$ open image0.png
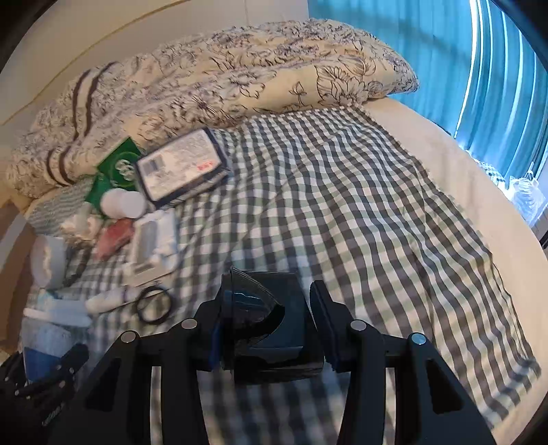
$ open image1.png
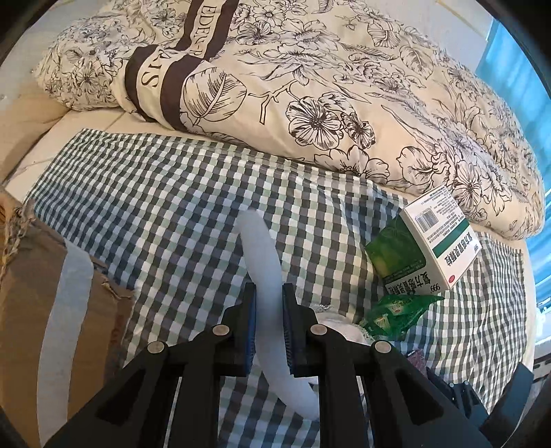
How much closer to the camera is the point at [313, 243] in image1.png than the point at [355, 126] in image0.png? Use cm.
11.1 cm
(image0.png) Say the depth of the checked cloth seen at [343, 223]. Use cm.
19.4 cm
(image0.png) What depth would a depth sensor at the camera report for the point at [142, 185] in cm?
22.7 cm
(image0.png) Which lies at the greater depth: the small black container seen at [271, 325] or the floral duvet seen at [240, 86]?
the floral duvet
